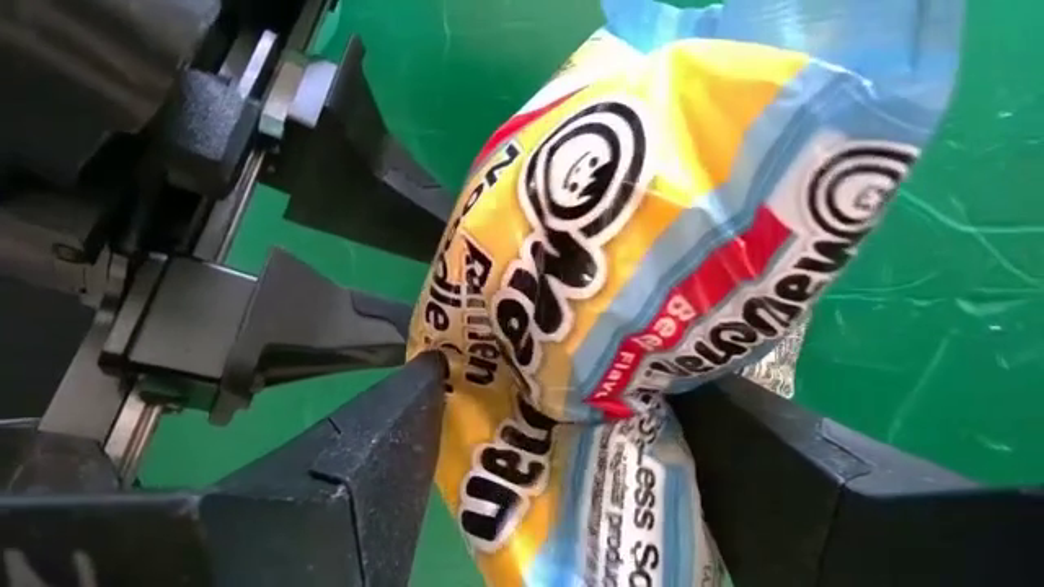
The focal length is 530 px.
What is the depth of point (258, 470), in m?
0.061
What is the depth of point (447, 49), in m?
0.189
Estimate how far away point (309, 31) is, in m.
0.142
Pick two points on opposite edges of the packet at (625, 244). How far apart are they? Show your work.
Actual size ~ 5.7 cm
Edge pixels: (472, 172), (796, 325)
Size in pixels = sqrt((796 - 472)**2 + (325 - 172)**2) = 358 px
